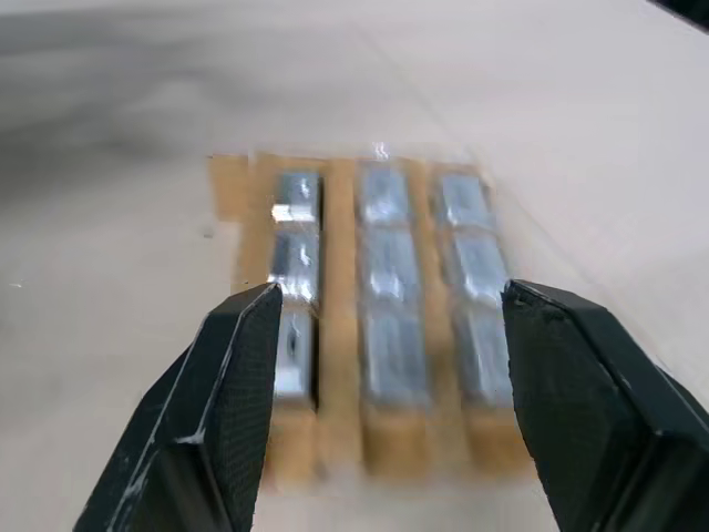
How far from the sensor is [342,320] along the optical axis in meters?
0.177

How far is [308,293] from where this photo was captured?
0.175 meters

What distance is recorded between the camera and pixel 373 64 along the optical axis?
363 mm

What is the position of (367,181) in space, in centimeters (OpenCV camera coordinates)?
(1.0, -4.3, 22.3)

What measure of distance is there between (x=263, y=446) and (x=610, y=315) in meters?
0.065

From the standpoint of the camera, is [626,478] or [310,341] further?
[310,341]

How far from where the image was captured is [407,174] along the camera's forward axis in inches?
9.11

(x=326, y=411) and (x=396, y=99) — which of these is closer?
(x=326, y=411)

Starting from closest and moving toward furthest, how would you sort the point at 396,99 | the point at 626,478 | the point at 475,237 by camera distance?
the point at 626,478, the point at 475,237, the point at 396,99

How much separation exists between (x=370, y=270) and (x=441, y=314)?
0.035m

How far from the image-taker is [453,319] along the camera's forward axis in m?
0.179

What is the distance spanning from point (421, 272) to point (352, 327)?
42 mm

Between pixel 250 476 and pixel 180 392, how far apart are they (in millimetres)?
22

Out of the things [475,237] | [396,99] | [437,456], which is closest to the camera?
[437,456]

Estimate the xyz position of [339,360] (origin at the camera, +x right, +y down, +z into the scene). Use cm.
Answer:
(-0.3, 3.6, 16.5)

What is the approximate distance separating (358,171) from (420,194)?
0.035 meters

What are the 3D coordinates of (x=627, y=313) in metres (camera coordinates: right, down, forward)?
(0.147, 0.025, 0.227)

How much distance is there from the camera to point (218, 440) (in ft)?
0.198

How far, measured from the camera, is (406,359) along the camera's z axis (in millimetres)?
162

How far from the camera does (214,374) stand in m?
0.063

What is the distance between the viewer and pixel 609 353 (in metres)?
0.064

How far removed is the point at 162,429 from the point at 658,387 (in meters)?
0.068

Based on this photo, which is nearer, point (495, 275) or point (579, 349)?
point (579, 349)
